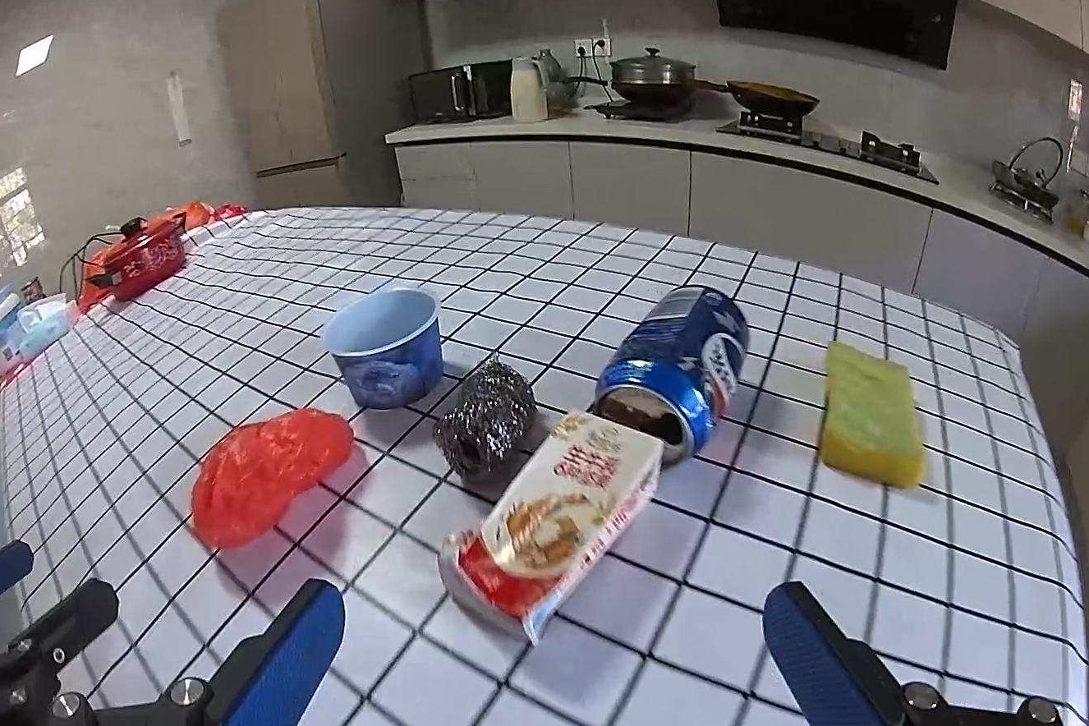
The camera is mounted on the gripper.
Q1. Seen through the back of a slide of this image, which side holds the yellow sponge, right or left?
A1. left

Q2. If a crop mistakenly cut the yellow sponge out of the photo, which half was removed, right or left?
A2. right

